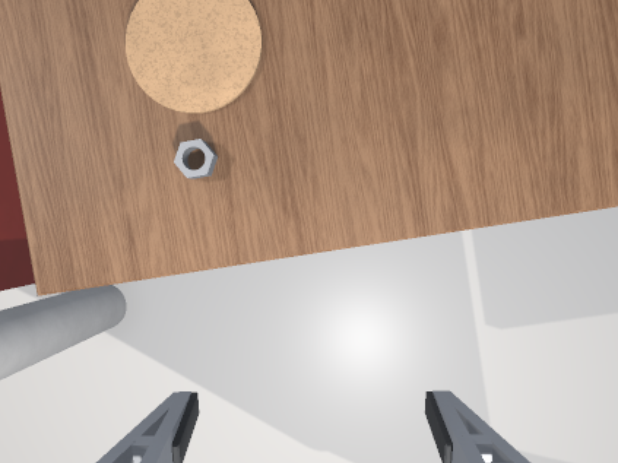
[request] What's the camera's distance to the nut?
[reply] The distance from the camera to the nut comes out to 40.8 centimeters.
[request] Up or down in the image to point at the coaster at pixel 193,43?
[reply] In this camera frame, the fingers aim at the coaster once they move up.
[request] Are my fingertips within 40 centimeters of the spot at pixel 284,162? Yes or no?
[reply] yes
[request] Left or right: which way must the jaws travel to line up with the coaster?
[reply] Relative to the end effector, the coaster falls on the left.
[request] distance left right from fingers to the nut?
[reply] Measured left/right from the fingertips, the nut sits 9.1 centimeters left.
